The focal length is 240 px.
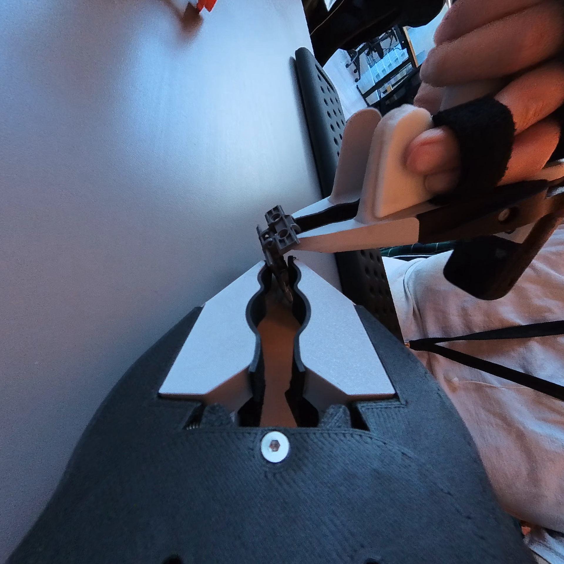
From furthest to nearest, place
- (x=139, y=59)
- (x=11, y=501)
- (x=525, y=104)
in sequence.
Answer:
(x=139, y=59), (x=525, y=104), (x=11, y=501)

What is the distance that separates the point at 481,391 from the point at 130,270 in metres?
0.375

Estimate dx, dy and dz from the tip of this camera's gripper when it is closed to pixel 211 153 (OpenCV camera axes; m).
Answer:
(-0.048, -0.073, 0.008)

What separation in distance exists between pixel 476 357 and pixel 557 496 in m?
0.139

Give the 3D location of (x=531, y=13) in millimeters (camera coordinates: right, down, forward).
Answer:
(90, -97, 85)

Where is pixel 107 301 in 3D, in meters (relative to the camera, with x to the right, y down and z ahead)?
(-0.070, 0.008, 0.095)

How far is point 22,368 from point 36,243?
1.66 inches

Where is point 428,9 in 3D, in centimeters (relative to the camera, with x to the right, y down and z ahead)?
(49.2, -91.4, 79.3)

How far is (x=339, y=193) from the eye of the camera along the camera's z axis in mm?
145

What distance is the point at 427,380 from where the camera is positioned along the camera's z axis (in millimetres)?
67

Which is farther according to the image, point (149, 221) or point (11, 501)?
point (149, 221)

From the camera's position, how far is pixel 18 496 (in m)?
0.067

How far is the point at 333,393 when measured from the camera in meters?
0.065

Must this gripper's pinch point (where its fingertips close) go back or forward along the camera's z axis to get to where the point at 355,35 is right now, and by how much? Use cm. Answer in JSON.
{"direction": "forward", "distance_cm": 79.9}

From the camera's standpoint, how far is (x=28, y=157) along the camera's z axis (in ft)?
0.291

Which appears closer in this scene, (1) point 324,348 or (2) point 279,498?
(2) point 279,498

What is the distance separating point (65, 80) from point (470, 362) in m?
0.417

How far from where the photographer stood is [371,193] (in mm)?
113

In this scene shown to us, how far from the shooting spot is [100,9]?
0.127m

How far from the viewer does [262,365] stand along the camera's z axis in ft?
0.265

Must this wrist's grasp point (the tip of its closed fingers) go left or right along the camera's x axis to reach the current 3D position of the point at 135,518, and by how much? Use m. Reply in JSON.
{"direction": "left", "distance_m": 0.025}

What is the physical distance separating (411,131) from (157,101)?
14.0cm

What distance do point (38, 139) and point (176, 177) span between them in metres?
0.055

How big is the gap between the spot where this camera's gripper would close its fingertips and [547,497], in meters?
0.372

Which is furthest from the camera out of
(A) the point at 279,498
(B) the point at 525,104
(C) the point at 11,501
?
(B) the point at 525,104

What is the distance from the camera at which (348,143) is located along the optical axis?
0.132 metres

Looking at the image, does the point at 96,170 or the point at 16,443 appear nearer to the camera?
the point at 16,443
